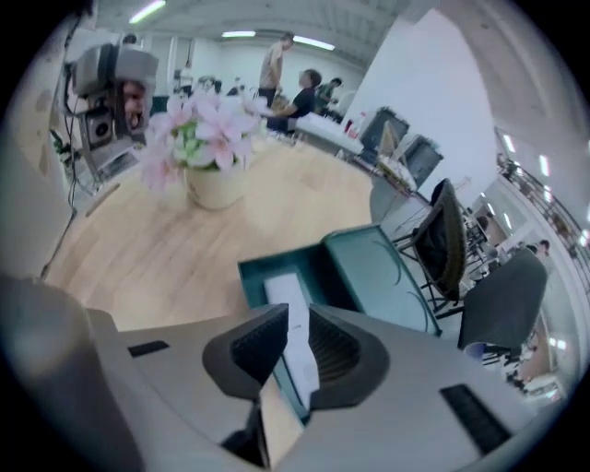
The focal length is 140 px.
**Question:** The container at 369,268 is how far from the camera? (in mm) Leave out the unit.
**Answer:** 198

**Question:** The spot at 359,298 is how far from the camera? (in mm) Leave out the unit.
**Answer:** 165

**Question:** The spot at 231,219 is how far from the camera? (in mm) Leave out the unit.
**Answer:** 246

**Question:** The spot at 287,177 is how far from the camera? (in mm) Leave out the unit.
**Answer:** 377

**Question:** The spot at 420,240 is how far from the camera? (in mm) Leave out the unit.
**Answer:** 522

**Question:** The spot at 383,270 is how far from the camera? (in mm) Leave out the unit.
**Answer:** 204

